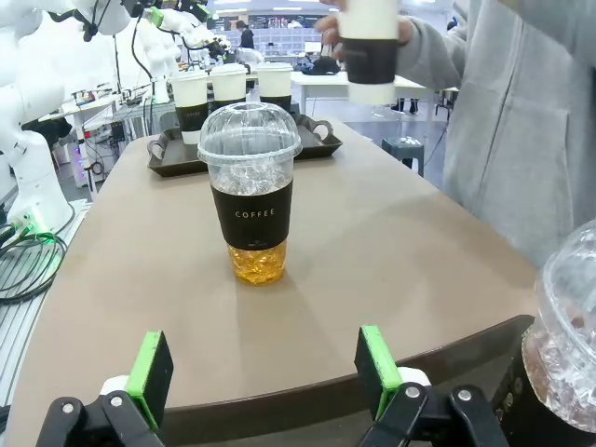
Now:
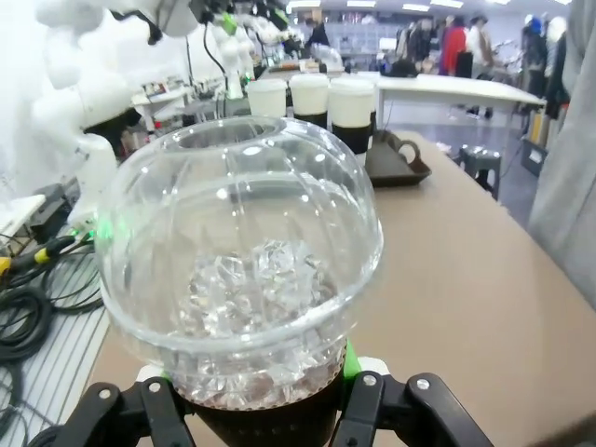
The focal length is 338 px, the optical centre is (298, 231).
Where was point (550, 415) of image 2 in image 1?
[471, 324]
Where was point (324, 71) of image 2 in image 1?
[247, 69]
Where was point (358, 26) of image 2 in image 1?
[283, 30]
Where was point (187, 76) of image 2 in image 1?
[116, 84]
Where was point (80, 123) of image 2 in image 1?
[19, 119]
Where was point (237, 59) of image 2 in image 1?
[164, 65]
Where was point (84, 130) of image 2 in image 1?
[22, 126]
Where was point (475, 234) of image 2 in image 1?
[384, 189]
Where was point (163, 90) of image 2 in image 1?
[92, 98]
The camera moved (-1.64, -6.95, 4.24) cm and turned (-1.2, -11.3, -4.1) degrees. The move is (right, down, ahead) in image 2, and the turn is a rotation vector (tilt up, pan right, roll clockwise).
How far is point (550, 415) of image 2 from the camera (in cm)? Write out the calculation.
Same point in image 1: (471, 324)
Lens distortion: too large to triangulate
Depth ≈ 21.0 cm
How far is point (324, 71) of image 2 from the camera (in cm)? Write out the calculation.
Same point in image 1: (247, 69)
Lens distortion: too large to triangulate
Depth ≈ 207.4 cm
